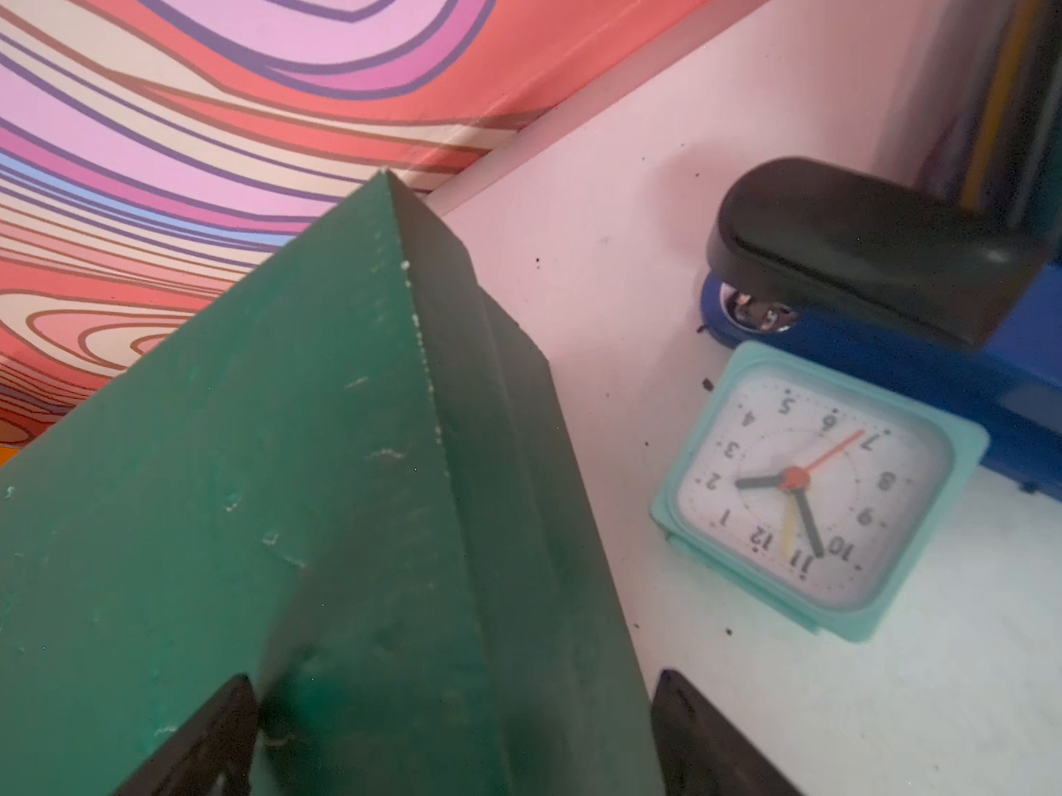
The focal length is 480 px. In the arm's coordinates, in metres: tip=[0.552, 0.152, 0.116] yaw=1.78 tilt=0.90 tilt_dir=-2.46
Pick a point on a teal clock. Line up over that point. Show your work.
Teal clock: at (812, 488)
Going straight down, the gripper lands at: (464, 701)
Error right in the picture ≈ 0.071 m
Error up in the picture ≈ 0.046 m
Picture right, in the arm's axes = (cos(yaw), sin(yaw)) = (cos(1.78), sin(1.78)) = (-0.208, 0.978)
Picture up, in the arm's axes = (-sin(yaw), cos(yaw)) = (-0.978, -0.208)
Move = error right * picture right + error up * picture up = 0.071 * (-0.208, 0.978) + 0.046 * (-0.978, -0.208) = (-0.060, 0.060) m
New position = tip + move = (0.552, 0.152) + (-0.060, 0.060) = (0.492, 0.212) m
Length of the move = sqrt((-0.060)^2 + 0.060^2) = 0.085 m
Lined up to begin with (within 0.02 m)? 0.085 >= 0.02, so no
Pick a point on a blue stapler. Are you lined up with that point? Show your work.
Blue stapler: at (909, 281)
Going straight down, the gripper lands at: (464, 701)
Error right in the picture ≈ 0.094 m
Error up in the picture ≈ 0.085 m
Picture right, in the arm's axes = (cos(yaw), sin(yaw)) = (cos(1.78), sin(1.78)) = (-0.208, 0.978)
Picture up, in the arm's axes = (-sin(yaw), cos(yaw)) = (-0.978, -0.208)
Move = error right * picture right + error up * picture up = 0.094 * (-0.208, 0.978) + 0.085 * (-0.978, -0.208) = (-0.103, 0.074) m
New position = tip + move = (0.552, 0.152) + (-0.103, 0.074) = (0.449, 0.226) m
Length of the move = sqrt((-0.103)^2 + 0.074^2) = 0.127 m
Lined up (within 0.02 m)? 0.127 >= 0.02, so no
